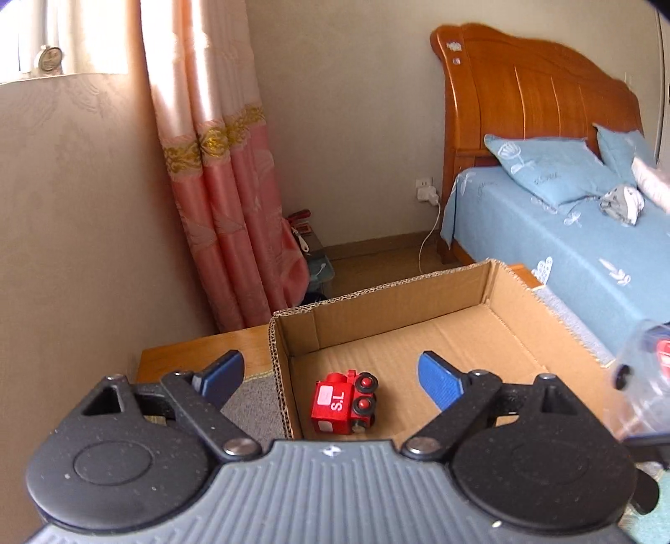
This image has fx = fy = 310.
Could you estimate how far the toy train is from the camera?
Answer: Its depth is about 0.230 m.
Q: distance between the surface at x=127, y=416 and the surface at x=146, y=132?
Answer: roughly 0.559 m
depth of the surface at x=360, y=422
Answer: Estimated at 0.227 m.
